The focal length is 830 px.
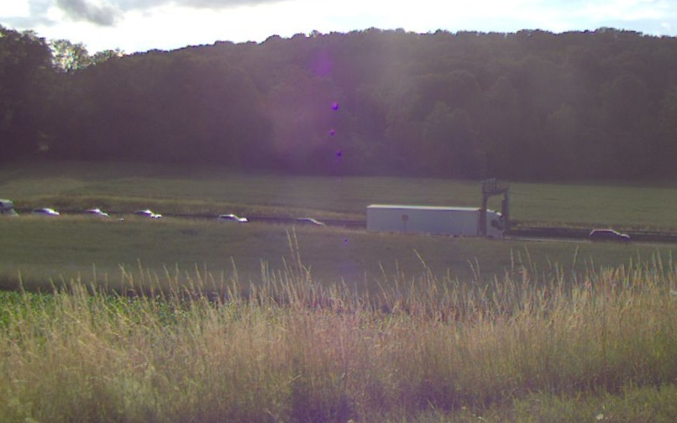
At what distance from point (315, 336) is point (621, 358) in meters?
2.83

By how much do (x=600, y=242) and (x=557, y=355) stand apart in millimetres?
71401

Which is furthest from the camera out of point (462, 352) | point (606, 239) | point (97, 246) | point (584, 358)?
point (606, 239)

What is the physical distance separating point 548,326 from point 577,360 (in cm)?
38

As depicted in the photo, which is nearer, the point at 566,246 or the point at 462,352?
the point at 462,352

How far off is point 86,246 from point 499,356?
2570 inches

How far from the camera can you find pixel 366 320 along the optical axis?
21.4ft

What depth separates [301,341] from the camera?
6086mm

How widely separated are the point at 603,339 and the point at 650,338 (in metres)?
0.68

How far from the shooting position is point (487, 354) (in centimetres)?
679

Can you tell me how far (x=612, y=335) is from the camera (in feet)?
25.7

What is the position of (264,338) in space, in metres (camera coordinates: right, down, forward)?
(-0.60, 0.99, 6.74)

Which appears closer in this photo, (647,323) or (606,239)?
(647,323)

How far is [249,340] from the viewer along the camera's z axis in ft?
21.2

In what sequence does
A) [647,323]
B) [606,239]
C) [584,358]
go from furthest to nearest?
[606,239], [647,323], [584,358]

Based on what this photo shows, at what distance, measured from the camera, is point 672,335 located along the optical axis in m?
7.80

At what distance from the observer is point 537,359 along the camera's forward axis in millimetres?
6942

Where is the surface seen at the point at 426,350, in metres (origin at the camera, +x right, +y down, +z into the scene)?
(0.71, 1.07, 6.69)

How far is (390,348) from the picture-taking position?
281 inches

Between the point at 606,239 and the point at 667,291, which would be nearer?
the point at 667,291

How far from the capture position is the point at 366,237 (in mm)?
78180

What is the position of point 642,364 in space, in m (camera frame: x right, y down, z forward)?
(2.73, 1.32, 7.43)

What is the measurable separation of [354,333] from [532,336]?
1.60m
